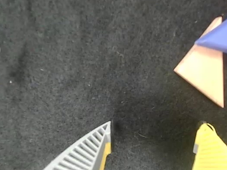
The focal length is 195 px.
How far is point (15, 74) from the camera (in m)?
0.121
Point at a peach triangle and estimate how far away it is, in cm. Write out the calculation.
Position in the image: (206, 69)
Edge pixels: (198, 89), (222, 57)
Size in pixels = √((222 - 198)² + (89 - 57)²) = 40 px
Real size ≈ 2.2 cm
Distance from the camera = focal length × real size / size in pixels = 195 × 2.2 / 40 = 10.7 cm
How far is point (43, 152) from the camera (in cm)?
13.7
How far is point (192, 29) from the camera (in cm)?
11.1
